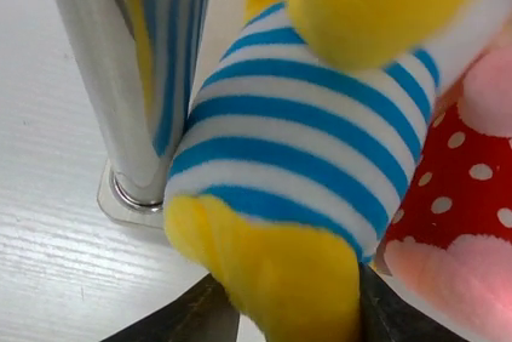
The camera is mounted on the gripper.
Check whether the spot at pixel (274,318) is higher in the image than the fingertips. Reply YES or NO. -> NO
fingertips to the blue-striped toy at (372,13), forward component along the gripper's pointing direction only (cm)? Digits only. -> 2
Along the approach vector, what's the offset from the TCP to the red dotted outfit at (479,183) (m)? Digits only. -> 0.04
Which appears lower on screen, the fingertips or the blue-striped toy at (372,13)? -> the fingertips
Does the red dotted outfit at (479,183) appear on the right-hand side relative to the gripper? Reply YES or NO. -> YES
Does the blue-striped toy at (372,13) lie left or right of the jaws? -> right
